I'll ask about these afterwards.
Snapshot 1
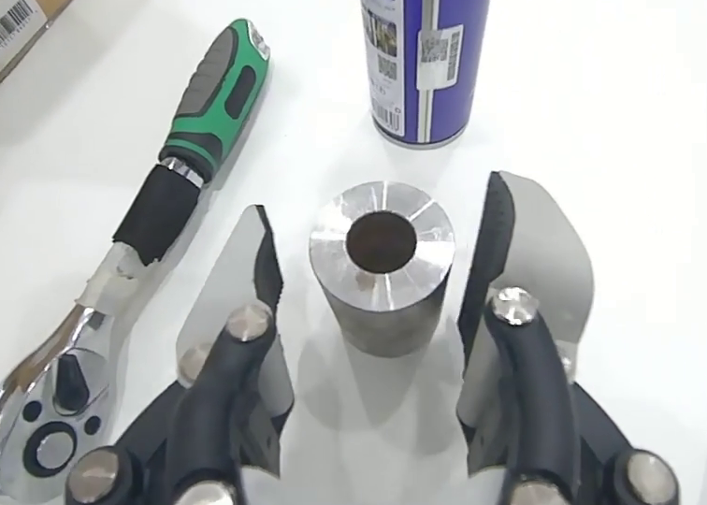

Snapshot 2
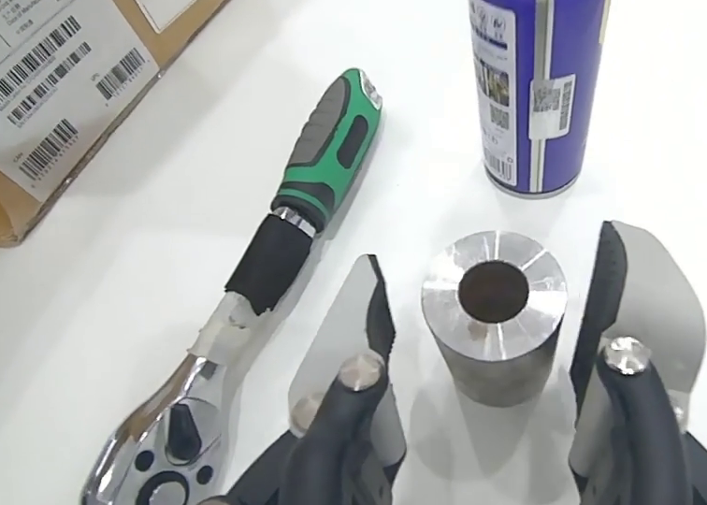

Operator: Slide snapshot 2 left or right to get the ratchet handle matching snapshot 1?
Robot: Left
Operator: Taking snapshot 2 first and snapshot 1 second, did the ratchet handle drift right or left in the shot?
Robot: Left
